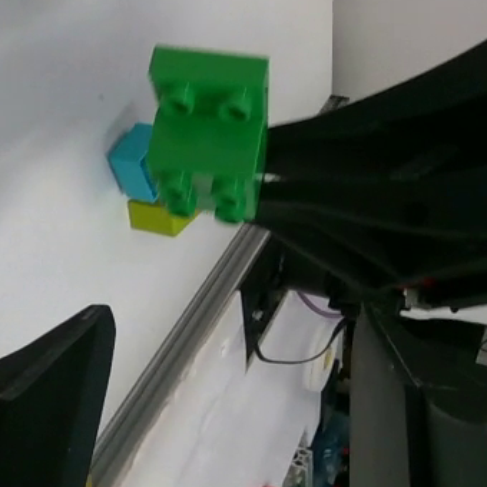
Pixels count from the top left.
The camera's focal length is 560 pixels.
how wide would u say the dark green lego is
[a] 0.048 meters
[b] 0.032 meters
[b]
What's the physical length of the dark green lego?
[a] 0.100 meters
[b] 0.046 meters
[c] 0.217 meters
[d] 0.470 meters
[b]
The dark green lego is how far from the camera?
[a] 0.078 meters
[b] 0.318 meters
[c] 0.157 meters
[c]
